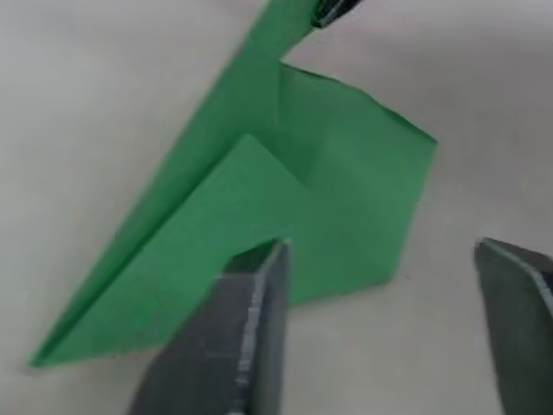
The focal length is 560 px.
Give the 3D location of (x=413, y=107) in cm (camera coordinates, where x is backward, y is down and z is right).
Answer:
(-23.3, -4.3, 5.9)

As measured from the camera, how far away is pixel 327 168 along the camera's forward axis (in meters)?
0.194

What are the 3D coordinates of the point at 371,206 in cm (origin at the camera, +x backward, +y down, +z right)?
(-18.9, 0.0, 3.3)

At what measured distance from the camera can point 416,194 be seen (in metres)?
0.198

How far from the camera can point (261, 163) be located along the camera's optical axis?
0.598ft

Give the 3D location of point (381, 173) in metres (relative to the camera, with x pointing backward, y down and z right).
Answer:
(-0.200, -0.013, 0.038)

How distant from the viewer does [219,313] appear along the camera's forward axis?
0.071 m

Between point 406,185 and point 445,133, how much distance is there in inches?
1.62

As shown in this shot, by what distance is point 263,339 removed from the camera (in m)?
0.069

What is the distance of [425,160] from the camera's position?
21.0 cm

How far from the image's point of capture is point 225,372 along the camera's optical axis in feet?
0.207

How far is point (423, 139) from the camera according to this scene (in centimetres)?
21.7

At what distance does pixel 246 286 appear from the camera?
0.242 ft
